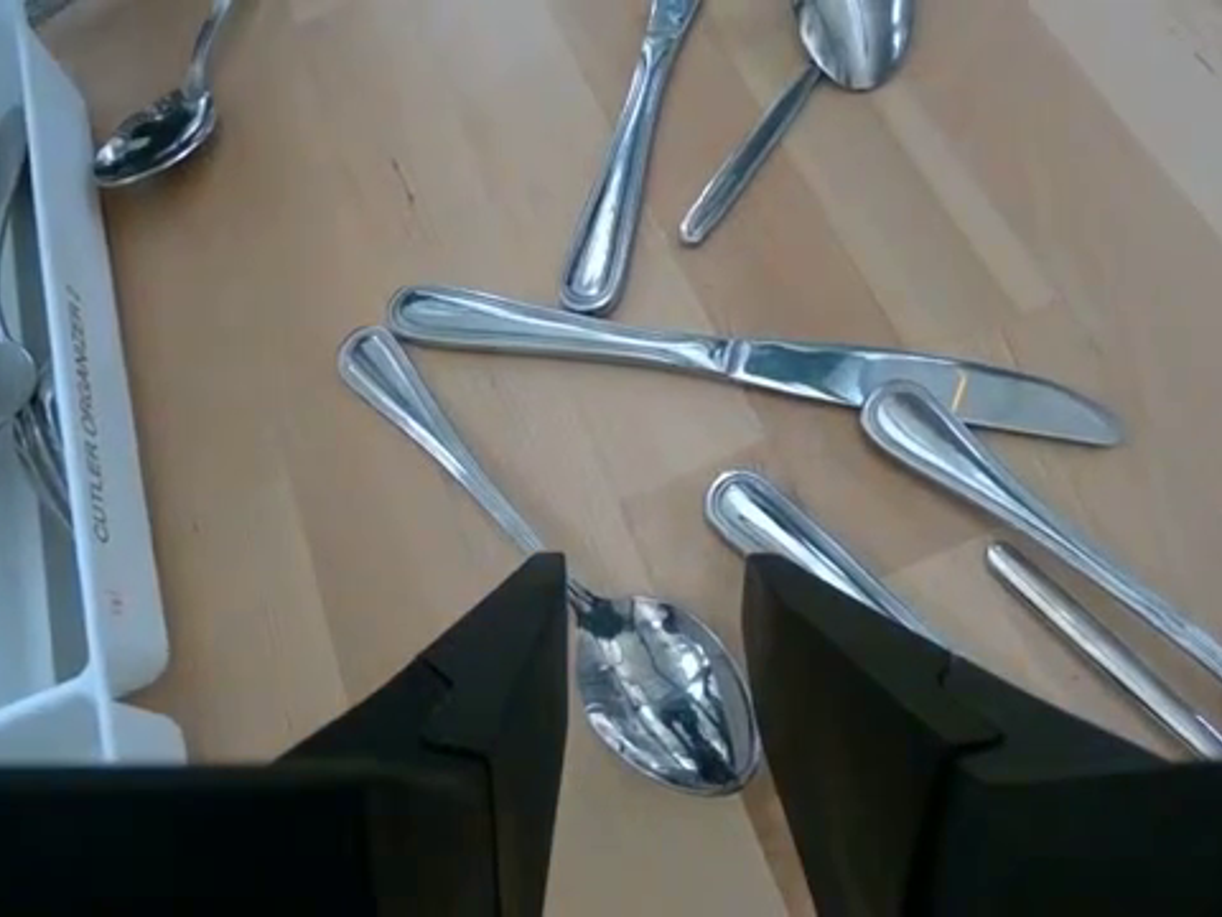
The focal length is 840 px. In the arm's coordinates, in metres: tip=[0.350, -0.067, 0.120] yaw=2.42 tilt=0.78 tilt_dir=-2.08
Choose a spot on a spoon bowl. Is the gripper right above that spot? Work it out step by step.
Spoon bowl: pixel (655, 694)
Spot straight below the gripper: (703, 701)
Offset right in the picture ≈ -0.011 m
Offset up in the picture ≈ 0.002 m
Picture right, in the arm's axes = (cos(yaw), sin(yaw)) = (cos(2.42), sin(2.42)) = (-0.751, 0.661)
Picture up, in the arm's axes = (-sin(yaw), cos(yaw)) = (-0.661, -0.751)
Move = offset right × picture right + offset up × picture up = -0.011 × (-0.751, 0.661) + 0.002 × (-0.661, -0.751) = (0.007, -0.009) m
New position = tip + move = (0.350, -0.067) + (0.007, -0.009) = (0.357, -0.076) m
Distance to move = √(0.007² + (-0.009)²) = 0.011 m
Lined up (within 0.02 m)? 0.011 < 0.02, so yes
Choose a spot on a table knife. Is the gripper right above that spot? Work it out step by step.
Table knife: pixel (757, 362)
Spot straight below the gripper: (703, 701)
Offset right in the picture ≈ 0.020 m
Offset up in the picture ≈ 0.098 m
Picture right, in the arm's axes = (cos(yaw), sin(yaw)) = (cos(2.42), sin(2.42)) = (-0.751, 0.661)
Picture up, in the arm's axes = (-sin(yaw), cos(yaw)) = (-0.661, -0.751)
Move = offset right × picture right + offset up × picture up = 0.020 × (-0.751, 0.661) + 0.098 × (-0.661, -0.751) = (-0.080, -0.060) m
New position = tip + move = (0.350, -0.067) + (-0.080, -0.060) = (0.270, -0.127) m
Distance to move = √((-0.080)² + (-0.060)²) = 0.100 m
Lined up (within 0.02 m)? 0.100 ≥ 0.02, so no
